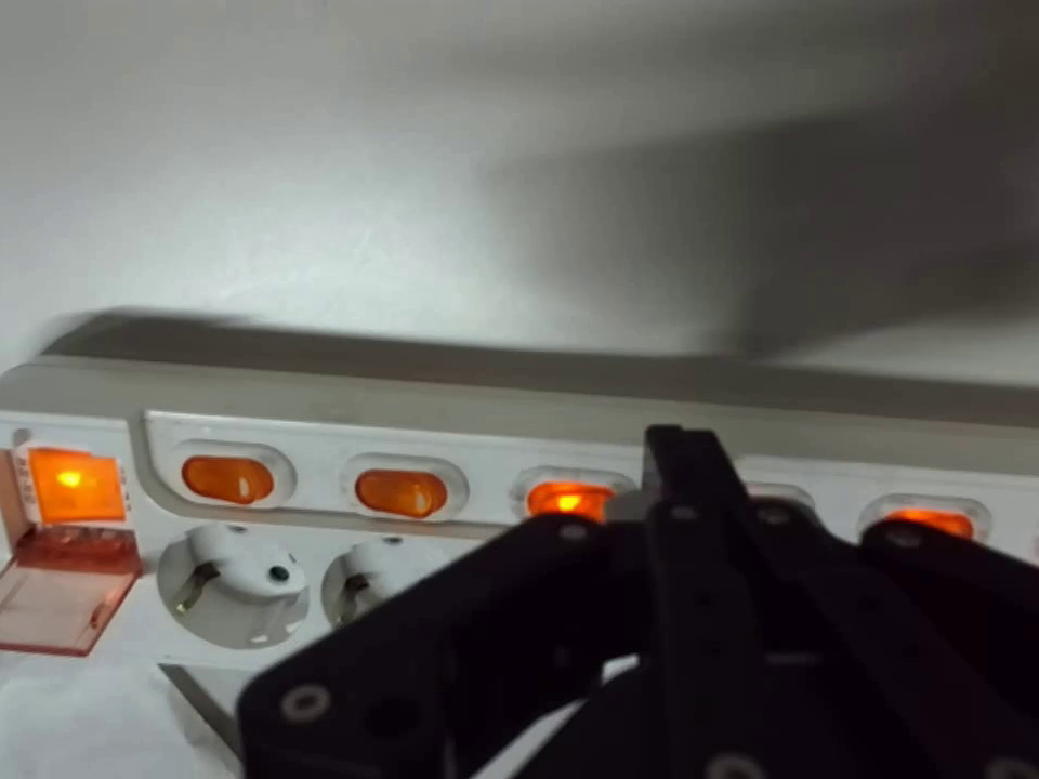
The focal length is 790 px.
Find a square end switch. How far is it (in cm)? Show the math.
Position in the image: (76, 484)
Endpoints: (28, 485), (122, 485)
Size in the image = 122 - 28 = 94 px
True size ~ 2.3 cm
Depth = focal length * true size / size in the image = 790 * 2.3 / 94 = 19.3 cm
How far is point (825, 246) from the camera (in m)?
0.20
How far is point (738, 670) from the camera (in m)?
0.09
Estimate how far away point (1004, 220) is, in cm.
19.3
